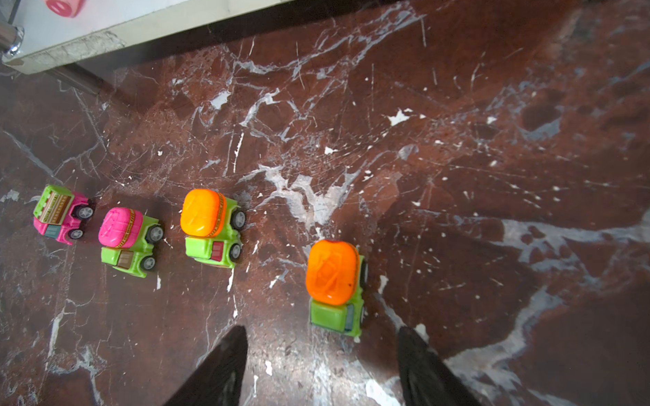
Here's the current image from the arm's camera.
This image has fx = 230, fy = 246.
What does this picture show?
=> Four small, brightly coloured toy vehicles sit on a reddish-brown marbled surface, with two dark gripper fingers at the bottom edge and part of a white raised surface at the top left.
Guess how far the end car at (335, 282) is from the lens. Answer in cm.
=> Approx. 11.2 centimeters
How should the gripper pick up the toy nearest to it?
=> Grip it gently by its two long sides, and lift it straight up so it doesn't roll away on its wheels.
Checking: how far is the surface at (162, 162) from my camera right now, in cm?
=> Approx. 21.9 centimeters
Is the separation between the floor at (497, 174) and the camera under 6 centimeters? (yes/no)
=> No
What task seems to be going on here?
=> Probably picking up or lining up toy vehicles.
